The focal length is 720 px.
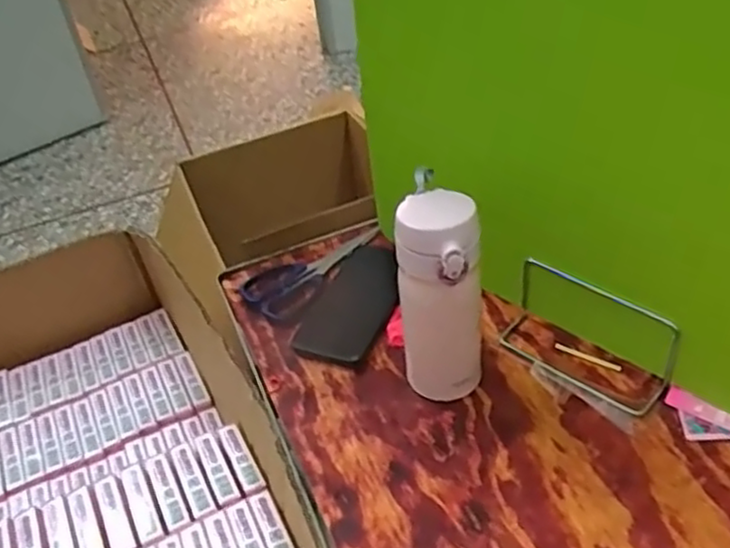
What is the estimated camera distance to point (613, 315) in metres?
0.69

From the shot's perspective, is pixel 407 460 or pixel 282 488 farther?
pixel 282 488

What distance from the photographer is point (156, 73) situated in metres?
2.41

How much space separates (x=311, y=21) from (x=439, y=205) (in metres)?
2.27

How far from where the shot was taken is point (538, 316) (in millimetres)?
705

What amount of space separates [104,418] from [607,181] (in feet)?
2.18

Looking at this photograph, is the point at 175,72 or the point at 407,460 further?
the point at 175,72

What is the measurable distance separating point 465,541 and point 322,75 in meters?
2.09

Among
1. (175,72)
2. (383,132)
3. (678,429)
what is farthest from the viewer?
(175,72)

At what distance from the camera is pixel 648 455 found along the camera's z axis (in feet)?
1.90

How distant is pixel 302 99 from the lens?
2296 millimetres

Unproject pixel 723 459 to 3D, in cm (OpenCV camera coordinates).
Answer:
(28.4, 14.7, 56.8)

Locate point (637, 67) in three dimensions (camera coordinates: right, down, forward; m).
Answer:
(0.319, -0.242, 0.839)

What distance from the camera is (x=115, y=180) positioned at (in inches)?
78.21

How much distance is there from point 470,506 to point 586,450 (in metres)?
0.11

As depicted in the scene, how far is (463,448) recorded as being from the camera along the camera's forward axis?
60.2 centimetres

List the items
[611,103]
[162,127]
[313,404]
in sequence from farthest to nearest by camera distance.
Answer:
[162,127] > [611,103] > [313,404]

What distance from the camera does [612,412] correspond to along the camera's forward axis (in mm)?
614

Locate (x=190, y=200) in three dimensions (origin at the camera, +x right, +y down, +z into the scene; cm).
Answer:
(-28.0, -11.8, 114.9)

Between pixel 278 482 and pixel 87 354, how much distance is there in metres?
0.35

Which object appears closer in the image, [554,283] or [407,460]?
[407,460]

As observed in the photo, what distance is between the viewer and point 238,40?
99.79 inches

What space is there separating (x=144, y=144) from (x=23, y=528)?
61.10 inches
